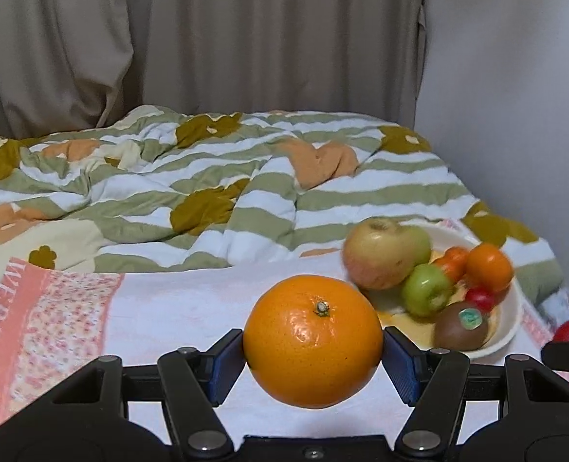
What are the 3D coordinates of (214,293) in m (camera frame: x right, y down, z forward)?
(-0.077, 0.068, 0.391)

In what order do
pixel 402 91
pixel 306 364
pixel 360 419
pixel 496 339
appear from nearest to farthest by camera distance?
pixel 306 364, pixel 360 419, pixel 496 339, pixel 402 91

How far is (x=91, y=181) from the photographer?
0.880m

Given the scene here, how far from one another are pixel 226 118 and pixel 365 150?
53.5 cm

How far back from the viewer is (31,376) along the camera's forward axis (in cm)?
28.7

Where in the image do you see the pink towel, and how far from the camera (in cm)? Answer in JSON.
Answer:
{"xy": [159, 313], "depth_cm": 36.3}

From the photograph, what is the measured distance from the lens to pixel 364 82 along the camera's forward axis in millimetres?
1460

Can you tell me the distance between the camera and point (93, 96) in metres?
1.171

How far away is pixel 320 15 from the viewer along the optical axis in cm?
123.0

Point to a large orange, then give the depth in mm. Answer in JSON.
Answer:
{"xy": [313, 341], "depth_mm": 126}

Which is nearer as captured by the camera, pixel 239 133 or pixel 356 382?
pixel 356 382

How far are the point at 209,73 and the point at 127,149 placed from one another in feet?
1.685

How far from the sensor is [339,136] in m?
1.145

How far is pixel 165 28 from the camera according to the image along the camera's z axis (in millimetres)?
1137

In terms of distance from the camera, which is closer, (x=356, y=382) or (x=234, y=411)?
(x=356, y=382)

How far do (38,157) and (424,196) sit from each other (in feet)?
3.569

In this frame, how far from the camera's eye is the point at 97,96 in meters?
1.176

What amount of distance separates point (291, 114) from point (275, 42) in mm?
300

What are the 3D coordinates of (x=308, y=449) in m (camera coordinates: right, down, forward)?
(0.004, 0.040, 0.058)
